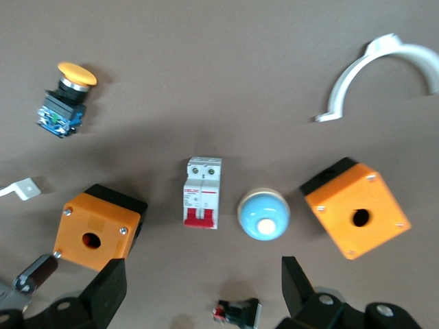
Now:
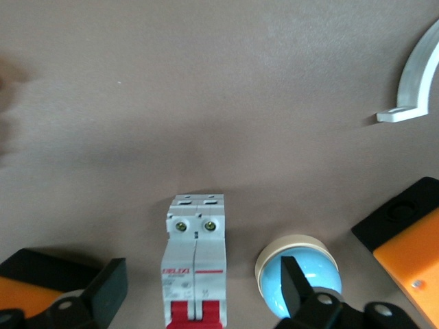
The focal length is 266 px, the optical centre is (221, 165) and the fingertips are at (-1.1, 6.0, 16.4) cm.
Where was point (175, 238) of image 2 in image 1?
[191, 177]
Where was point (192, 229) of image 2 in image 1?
[201, 173]
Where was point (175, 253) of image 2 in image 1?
[191, 182]
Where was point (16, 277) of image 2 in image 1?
[98, 196]
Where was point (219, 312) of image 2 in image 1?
[213, 215]
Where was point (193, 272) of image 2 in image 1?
[200, 192]
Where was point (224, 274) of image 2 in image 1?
[217, 196]
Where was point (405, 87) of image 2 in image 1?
[331, 100]
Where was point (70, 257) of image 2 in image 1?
[124, 192]
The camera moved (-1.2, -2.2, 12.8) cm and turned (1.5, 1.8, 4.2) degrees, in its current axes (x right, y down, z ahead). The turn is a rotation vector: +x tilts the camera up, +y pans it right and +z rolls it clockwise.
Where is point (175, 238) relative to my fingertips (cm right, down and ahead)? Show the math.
In image 1: (191, 177)
Lens distortion: small
Without the rotation = (191, 177) rotated by (-1.5, -1.8, -4.2) degrees = (184, 187)
Disparity in y = 187 - 238 = -51 px
Pixels from centre = 187 - 165 = 22 px
Depth = (focal length * move down - pixels from centre * move ahead) / disparity = (266 * (-2.2) - 22 * 12.8) / (-51) = (-585.2 - 281.6) / (-51) = -866.8 / (-51) = 17.0 cm
Right of the camera = (x - centre x) * depth / focal length = (175 - 221) * 17.0 / 266 = -2.9 cm
Down from the camera = (y - centre y) * depth / focal length = (238 - 165) * 17.0 / 266 = 4.7 cm
Offset = (right, down, depth) - fingertips = (-2.9, 4.7, 17.0) - (-1.1, 6.0, 16.4) = (-1.8, -1.3, 0.6) cm
Between the fingers? maybe
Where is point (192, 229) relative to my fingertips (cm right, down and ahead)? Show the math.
In image 1: (201, 173)
Lens distortion: small
Without the rotation = (201, 173) rotated by (-1.5, -1.8, -4.2) degrees = (193, 182)
Disparity in y = 182 - 229 = -47 px
Pixels from centre = 182 - 165 = 17 px
Depth = (focal length * move down - pixels from centre * move ahead) / disparity = (266 * (-2.2) - 17 * 12.8) / (-47) = (-585.2 - 217.6) / (-47) = -802.8 / (-47) = 17.1 cm
Right of the camera = (x - centre x) * depth / focal length = (192 - 221) * 17.1 / 266 = -1.9 cm
Down from the camera = (y - centre y) * depth / focal length = (229 - 165) * 17.1 / 266 = 4.1 cm
Offset = (right, down, depth) - fingertips = (-1.9, 4.1, 17.1) - (-1.1, 6.0, 16.4) = (-0.8, -1.9, 0.7) cm
Between the fingers? maybe
